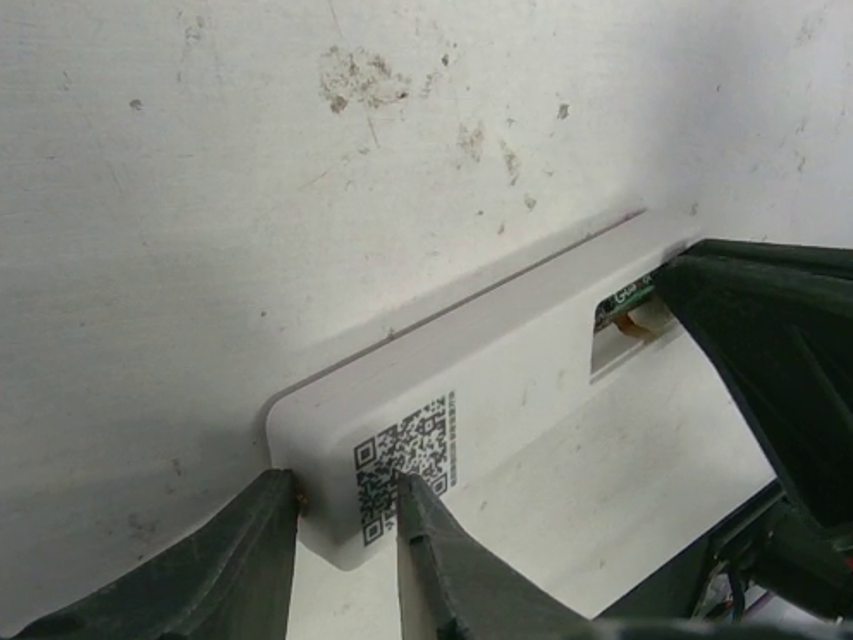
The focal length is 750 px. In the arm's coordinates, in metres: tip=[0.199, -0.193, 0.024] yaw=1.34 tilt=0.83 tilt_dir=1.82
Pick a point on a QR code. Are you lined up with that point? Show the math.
QR code: pixel (413, 449)
Going straight down, the gripper lands at: (345, 484)
Offset right in the image ≈ 0.014 m
Offset up in the image ≈ 0.004 m
Image right, in the arm's axes = (cos(yaw), sin(yaw)) = (cos(1.34), sin(1.34)) = (0.229, 0.973)
Image up, in the arm's axes = (-sin(yaw), cos(yaw)) = (-0.973, 0.229)
Move = offset right × image right + offset up × image up = 0.014 × (0.229, 0.973) + 0.004 × (-0.973, 0.229) = (-0.001, 0.015) m
Target = tip + move = (0.199, -0.193) + (-0.001, 0.015) = (0.198, -0.178) m
Distance to move = √((-0.001)² + 0.015²) = 0.015 m
Lined up (within 0.02 m)? 0.015 < 0.02, so yes
